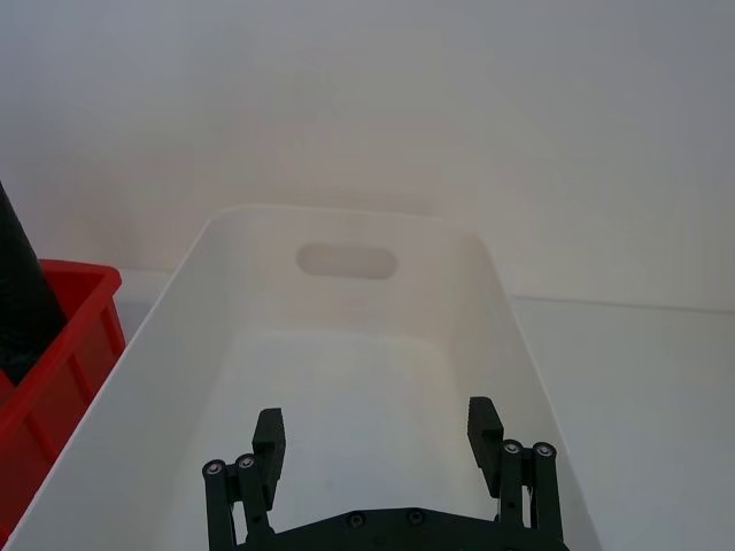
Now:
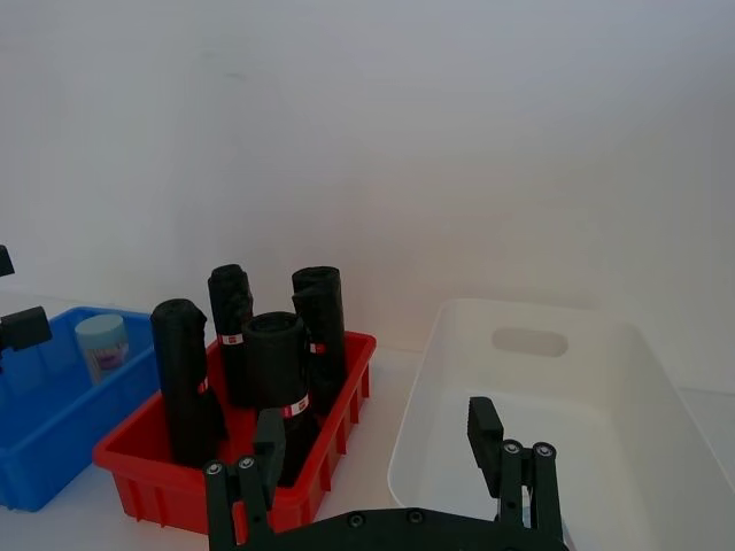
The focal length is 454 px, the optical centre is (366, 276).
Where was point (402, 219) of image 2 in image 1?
[153, 78]
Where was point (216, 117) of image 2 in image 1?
out of view
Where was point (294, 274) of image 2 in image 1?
out of view
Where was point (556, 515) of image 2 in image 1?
on the gripper
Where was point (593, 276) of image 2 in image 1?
[432, 166]
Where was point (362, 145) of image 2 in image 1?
out of view
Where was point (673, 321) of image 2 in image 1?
[524, 224]
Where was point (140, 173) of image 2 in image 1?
out of view
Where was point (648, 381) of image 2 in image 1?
[488, 320]
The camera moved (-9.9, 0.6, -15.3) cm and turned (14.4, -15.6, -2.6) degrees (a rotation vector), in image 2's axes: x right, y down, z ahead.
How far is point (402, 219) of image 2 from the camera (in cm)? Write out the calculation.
In image 1: (153, 78)
Lens distortion: small
Without the rotation = (153, 78) rotated by (-14.4, 15.6, 2.6) degrees = (305, 208)
Disparity in x = 305 - 402 = -97 px
Pixels from centre = 305 - 366 = -61 px
Depth = (focal length × move right - pixels from centre × move ahead) / disparity = (454 × (-9.9) - (-61) × (-15.3)) / (-97) = (-4494.6 - 933.3) / (-97) = -5427.9 / (-97) = 56.0 cm
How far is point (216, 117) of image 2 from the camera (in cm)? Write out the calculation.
In image 1: out of view, so can't triangulate
Estimated depth ≈ 56.7 cm
